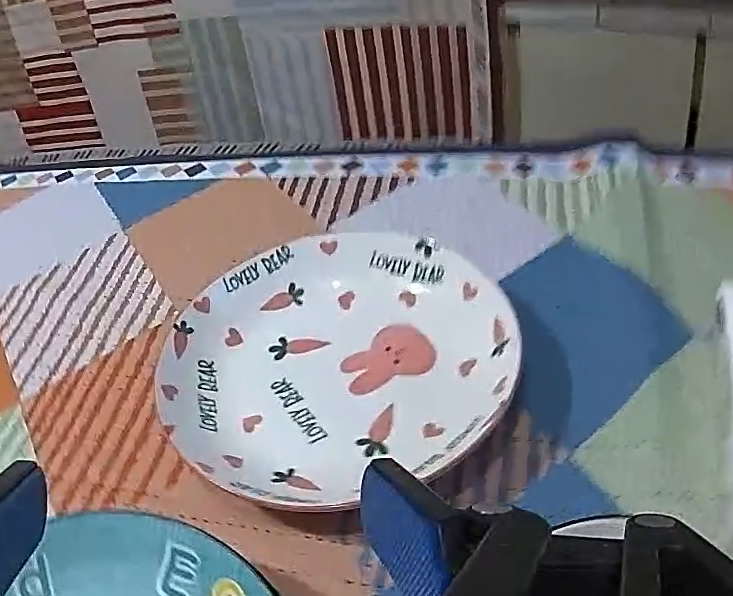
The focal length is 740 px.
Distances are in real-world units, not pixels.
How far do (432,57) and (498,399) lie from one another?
999 millimetres

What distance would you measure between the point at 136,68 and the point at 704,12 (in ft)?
3.432

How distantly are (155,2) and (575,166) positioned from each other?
3.229 feet

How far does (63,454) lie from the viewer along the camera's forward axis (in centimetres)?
40.6

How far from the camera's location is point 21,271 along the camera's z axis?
54.5cm

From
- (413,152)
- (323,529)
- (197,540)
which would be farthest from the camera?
(413,152)

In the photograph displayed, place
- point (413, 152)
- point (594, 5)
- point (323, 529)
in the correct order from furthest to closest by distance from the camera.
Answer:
1. point (594, 5)
2. point (413, 152)
3. point (323, 529)

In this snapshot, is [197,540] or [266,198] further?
[266,198]

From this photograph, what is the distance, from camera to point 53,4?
1.280 meters

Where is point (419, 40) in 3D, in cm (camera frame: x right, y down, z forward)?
(10.3, -43.6, 123.3)

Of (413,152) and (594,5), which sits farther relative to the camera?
(594,5)

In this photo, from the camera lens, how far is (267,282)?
46.6 centimetres

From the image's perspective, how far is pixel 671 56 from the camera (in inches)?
45.60

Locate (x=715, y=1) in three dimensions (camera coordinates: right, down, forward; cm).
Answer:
(61.8, -49.1, 110.9)

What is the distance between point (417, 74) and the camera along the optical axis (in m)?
1.276

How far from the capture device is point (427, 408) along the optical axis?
0.396 m

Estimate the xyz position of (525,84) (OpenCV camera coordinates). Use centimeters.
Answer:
(28.7, -36.5, 125.4)

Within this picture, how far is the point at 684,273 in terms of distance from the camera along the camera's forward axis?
0.456 metres

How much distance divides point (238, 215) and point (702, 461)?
0.373 m

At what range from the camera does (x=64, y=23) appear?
51.24 inches

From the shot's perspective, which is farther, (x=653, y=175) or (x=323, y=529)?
(x=653, y=175)

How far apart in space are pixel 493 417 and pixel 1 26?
1.388 meters

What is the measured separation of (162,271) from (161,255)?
0.019 metres
